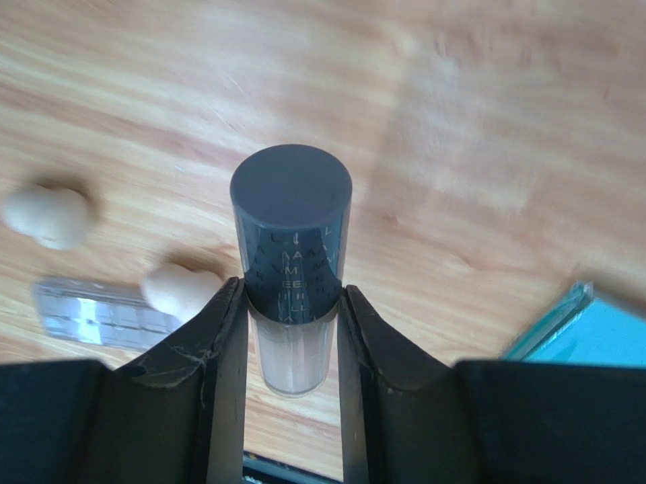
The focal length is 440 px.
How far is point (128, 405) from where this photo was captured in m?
0.041

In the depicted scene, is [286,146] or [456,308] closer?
[286,146]

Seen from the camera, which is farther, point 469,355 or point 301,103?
point 469,355

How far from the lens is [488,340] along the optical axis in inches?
11.69

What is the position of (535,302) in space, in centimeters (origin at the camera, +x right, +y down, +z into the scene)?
(13.3, 3.8, 27.9)

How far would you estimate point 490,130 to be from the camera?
0.760ft

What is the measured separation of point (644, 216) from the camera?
245 mm

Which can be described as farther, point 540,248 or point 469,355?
point 469,355

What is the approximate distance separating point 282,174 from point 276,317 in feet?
0.143

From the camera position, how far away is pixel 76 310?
314 millimetres

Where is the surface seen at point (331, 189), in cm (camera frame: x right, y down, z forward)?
(0.2, -1.3, 10.4)

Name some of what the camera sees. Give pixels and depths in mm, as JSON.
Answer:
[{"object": "dark cap", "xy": [291, 252], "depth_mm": 104}]

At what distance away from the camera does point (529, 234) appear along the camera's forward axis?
25.7 cm

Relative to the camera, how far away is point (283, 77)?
9.04 inches

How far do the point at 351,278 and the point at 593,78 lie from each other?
0.551 ft

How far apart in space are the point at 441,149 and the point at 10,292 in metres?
0.339

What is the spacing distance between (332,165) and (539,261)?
203 millimetres

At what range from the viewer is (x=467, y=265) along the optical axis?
0.271 meters
